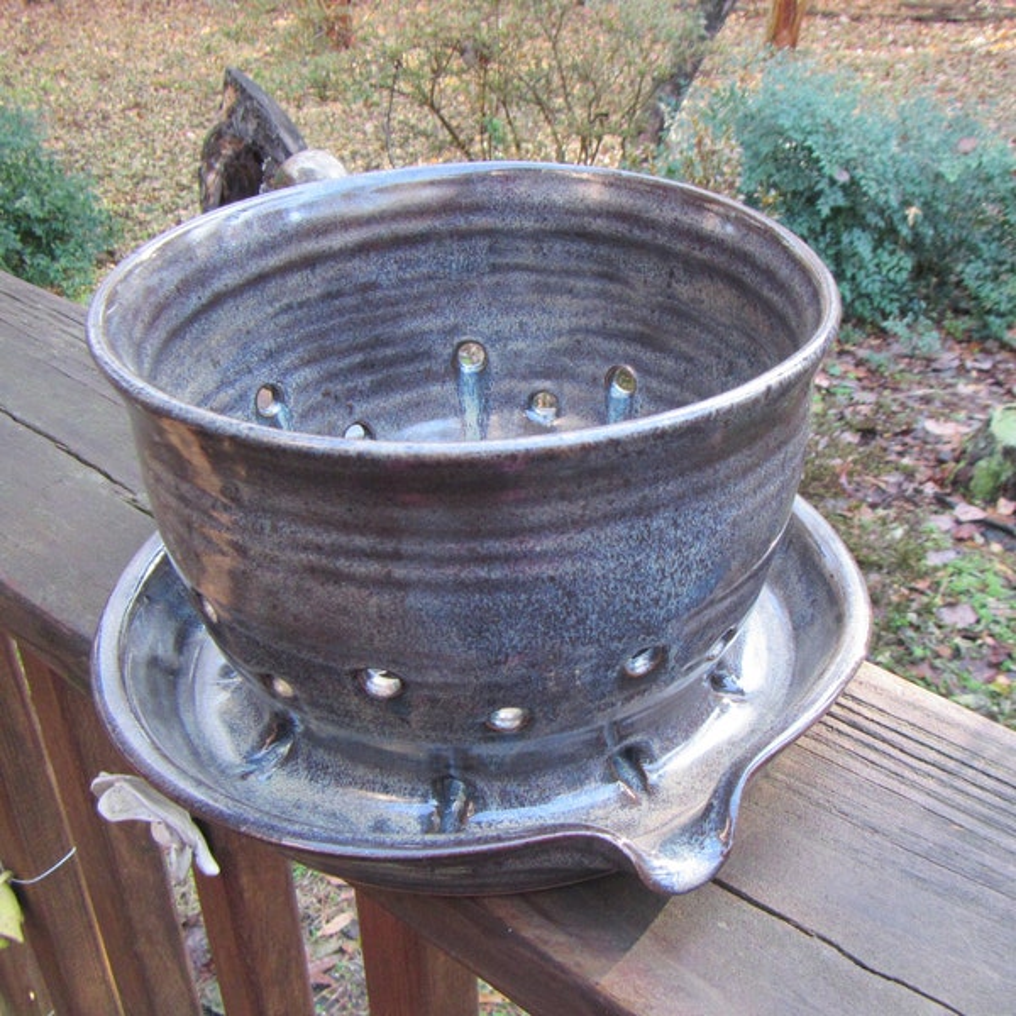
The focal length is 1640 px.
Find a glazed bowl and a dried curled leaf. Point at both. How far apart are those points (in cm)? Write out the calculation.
Glazed bowl: pixel (469, 442), depth ≈ 38.4 cm
Dried curled leaf: pixel (160, 820), depth ≈ 49.1 cm
Gap in the image plane ≈ 14.4 cm
Depth gap = 49.1 − 38.4 = 10.7 cm
Distance = √(gap in the image plane² + depth gap²) = √(14.4² + 10.7²) = 17.9 cm
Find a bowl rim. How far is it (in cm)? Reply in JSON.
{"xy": [493, 446], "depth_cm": 35.6}
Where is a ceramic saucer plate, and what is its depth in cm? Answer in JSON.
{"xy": [513, 811], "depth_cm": 41.8}
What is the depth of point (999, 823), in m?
0.45
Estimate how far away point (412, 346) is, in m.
0.53
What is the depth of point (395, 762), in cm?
42.3
